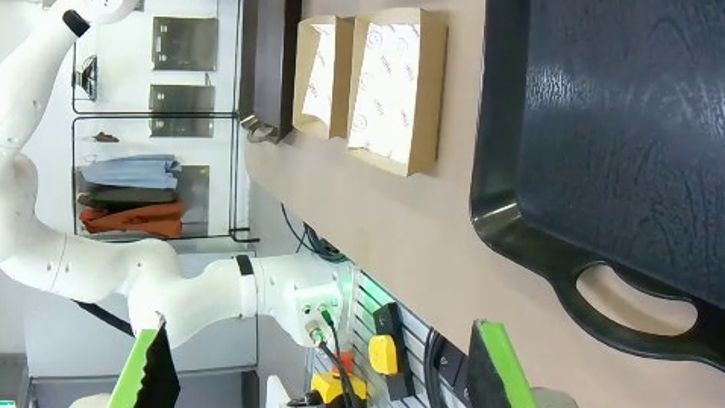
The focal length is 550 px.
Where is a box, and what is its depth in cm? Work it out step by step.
Pixel: (395, 103)
Endpoints: (390, 171), (402, 8)
Size in pixels = sqrt((402 - 390)^2 + (171 - 8)^2) = 163 px
Real size ≈ 14.9 cm
Depth = focal length * real size / size in pixels = 550 * 14.9 / 163 = 50.3 cm
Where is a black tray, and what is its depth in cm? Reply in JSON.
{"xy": [634, 144], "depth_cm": 26.6}
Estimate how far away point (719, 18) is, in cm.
20.6
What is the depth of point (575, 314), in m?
0.27
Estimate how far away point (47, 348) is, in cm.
380.2
